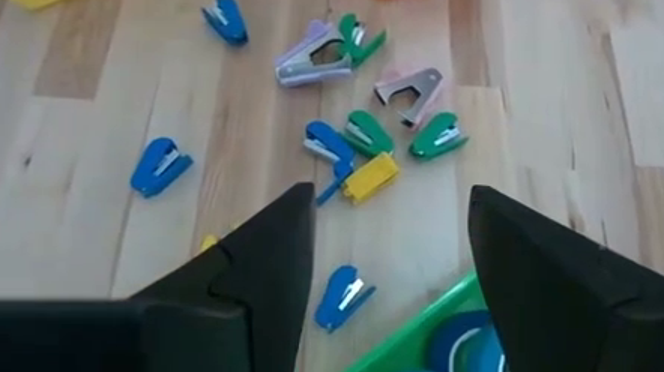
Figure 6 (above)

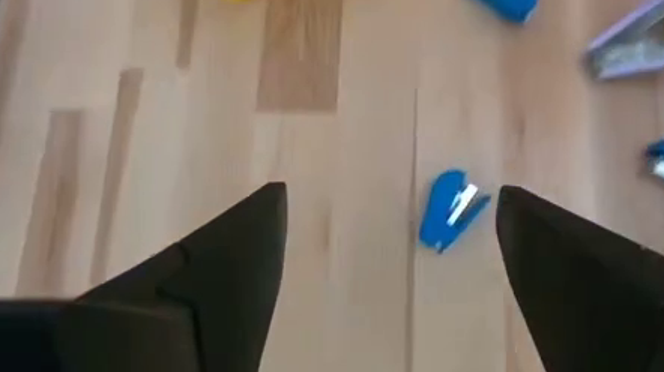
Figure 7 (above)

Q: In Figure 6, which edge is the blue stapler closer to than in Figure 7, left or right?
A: left
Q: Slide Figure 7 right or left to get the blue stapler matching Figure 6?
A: left
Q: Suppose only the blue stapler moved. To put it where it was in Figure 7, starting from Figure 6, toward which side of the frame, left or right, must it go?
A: right
